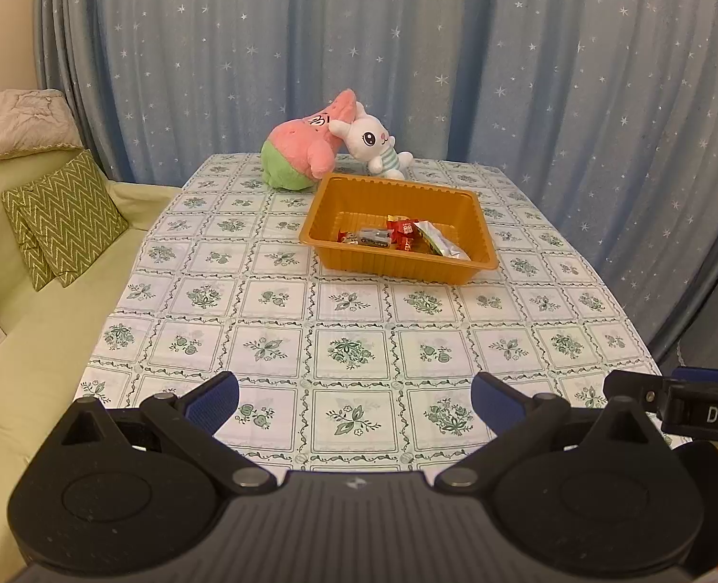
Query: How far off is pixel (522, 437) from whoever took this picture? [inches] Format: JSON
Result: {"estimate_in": 2.8}
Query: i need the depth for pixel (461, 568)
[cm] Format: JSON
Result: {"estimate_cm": 3.8}
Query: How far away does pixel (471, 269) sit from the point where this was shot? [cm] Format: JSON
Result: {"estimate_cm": 47.2}
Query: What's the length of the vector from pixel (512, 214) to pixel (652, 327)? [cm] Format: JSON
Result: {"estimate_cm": 98.4}
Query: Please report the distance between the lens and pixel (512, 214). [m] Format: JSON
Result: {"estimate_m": 0.692}
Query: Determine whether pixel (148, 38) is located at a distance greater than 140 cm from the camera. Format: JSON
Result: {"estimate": false}
